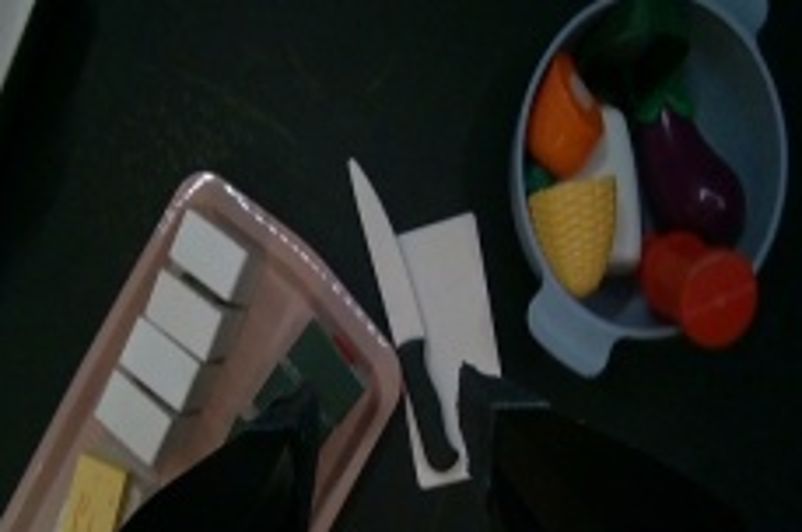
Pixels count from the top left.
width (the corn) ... 1.2 inches
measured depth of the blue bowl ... 9.6 inches
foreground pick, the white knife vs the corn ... the corn
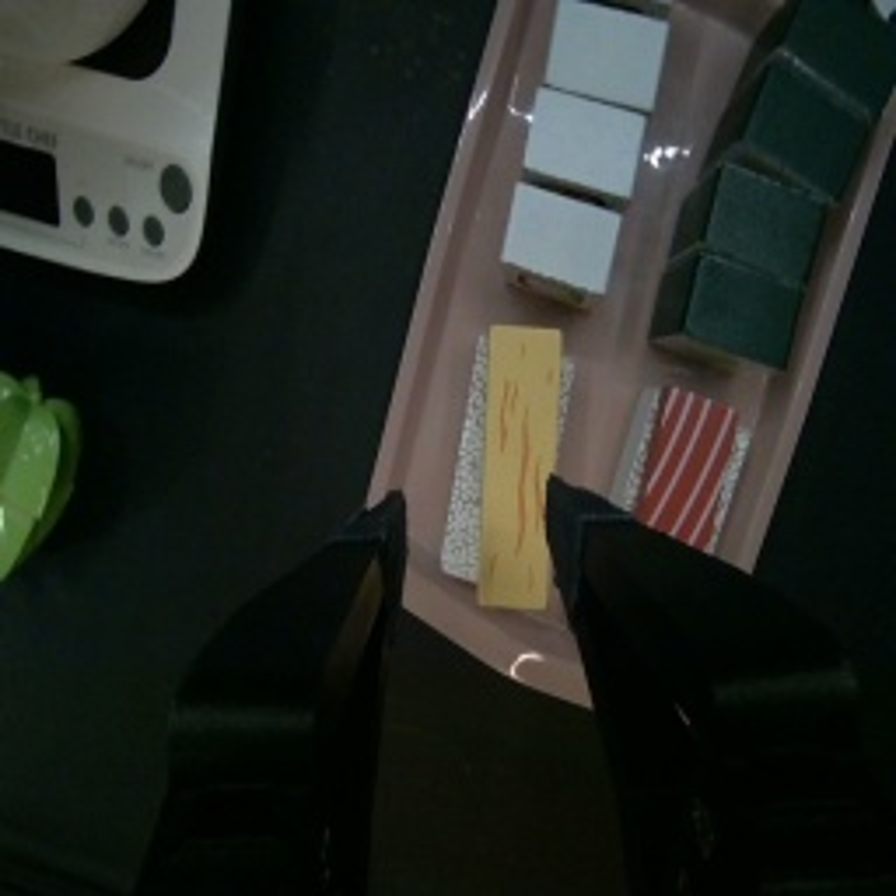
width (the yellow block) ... 0.9 inches
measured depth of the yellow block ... 7.8 inches
